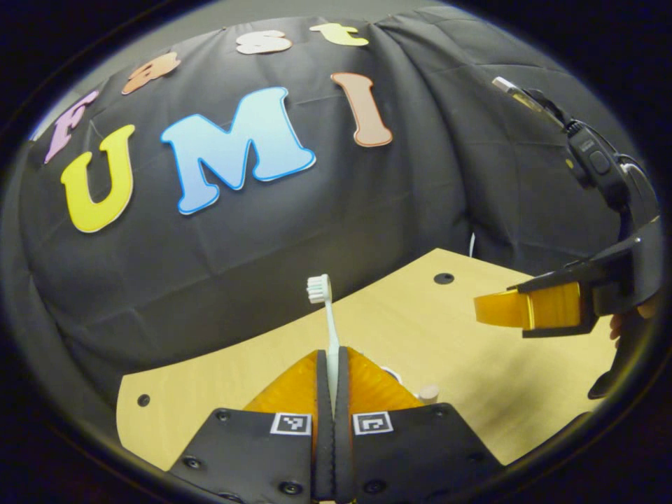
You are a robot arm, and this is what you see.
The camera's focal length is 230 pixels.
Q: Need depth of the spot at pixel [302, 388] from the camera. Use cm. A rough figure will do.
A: About 8 cm.
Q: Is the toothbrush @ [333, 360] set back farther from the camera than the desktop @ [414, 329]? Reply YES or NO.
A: NO.
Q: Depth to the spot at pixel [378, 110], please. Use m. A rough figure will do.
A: About 0.52 m.
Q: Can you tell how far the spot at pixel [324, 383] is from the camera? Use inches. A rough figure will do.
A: About 3 in.
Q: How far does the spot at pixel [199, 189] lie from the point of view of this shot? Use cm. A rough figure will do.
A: About 46 cm.
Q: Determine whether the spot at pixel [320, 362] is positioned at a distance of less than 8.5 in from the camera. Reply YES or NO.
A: YES.
